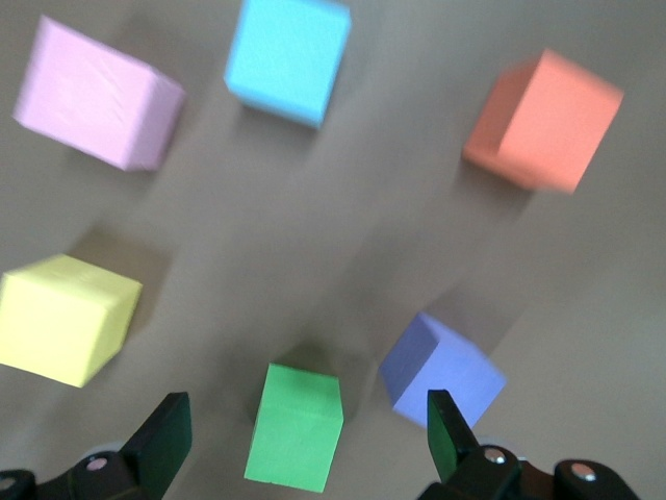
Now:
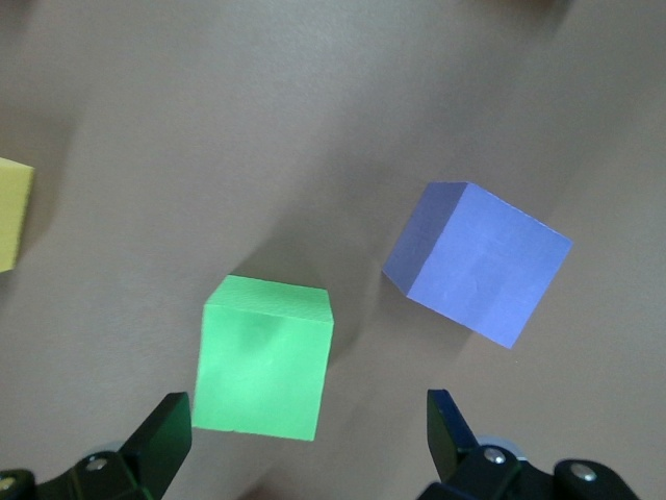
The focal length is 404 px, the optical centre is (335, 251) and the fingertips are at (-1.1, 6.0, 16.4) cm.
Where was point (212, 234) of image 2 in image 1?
[262, 335]
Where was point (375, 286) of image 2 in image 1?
[373, 378]
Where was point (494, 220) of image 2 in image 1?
[456, 362]
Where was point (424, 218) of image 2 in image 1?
[411, 344]
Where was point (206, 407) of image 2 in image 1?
[254, 466]
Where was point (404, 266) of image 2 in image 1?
[394, 377]
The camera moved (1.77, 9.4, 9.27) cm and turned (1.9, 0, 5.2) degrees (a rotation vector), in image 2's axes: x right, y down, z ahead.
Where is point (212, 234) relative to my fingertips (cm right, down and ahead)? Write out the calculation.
Match in image 1: (262, 335)
Lens distortion: small
With the camera's turn undone = (262, 335) rotated by (-1.9, 0, -5.2) degrees = (270, 355)
Parallax in y = 355 - 234 = 121 px
Pixels from centre = 355 - 251 = 104 px
Depth = (focal length * move down - pixels from centre * move ahead) / parallax = (404 * 9.4 - 104 * 9.27) / 121 = (3797.6 - 964.08) / 121 = 2833.52 / 121 = 23.4 cm
Right of the camera = (x - centre x) * depth / focal length = (212 - 335) * 23.4 / 404 = -7.1 cm
Down from the camera = (y - centre y) * depth / focal length = (234 - 251) * 23.4 / 404 = -1.0 cm
From the fingertips = (right, down, depth) - fingertips = (-7.1, -1.0, 23.4) - (-1.1, 6.0, 16.4) = (-6.0, -7.0, 7.0) cm
Between the fingers? no
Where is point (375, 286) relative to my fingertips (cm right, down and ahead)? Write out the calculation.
Match in image 1: (373, 378)
Lens distortion: small
With the camera's turn undone = (373, 378) rotated by (-1.9, 0, -5.2) degrees = (386, 389)
Parallax in y = 389 - 286 = 103 px
Pixels from centre = 389 - 251 = 138 px
Depth = (focal length * move down - pixels from centre * move ahead) / parallax = (404 * 9.4 - 138 * 9.27) / 103 = (3797.6 - 1279.26) / 103 = 2518.34 / 103 = 24.4 cm
Right of the camera = (x - centre x) * depth / focal length = (375 - 335) * 24.4 / 404 = 2.4 cm
Down from the camera = (y - centre y) * depth / focal length = (286 - 251) * 24.4 / 404 = 2.1 cm
From the fingertips = (right, down, depth) - fingertips = (2.4, 2.1, 24.4) - (-1.1, 6.0, 16.4) = (3.5, -3.9, 8.0) cm
Between the fingers? no
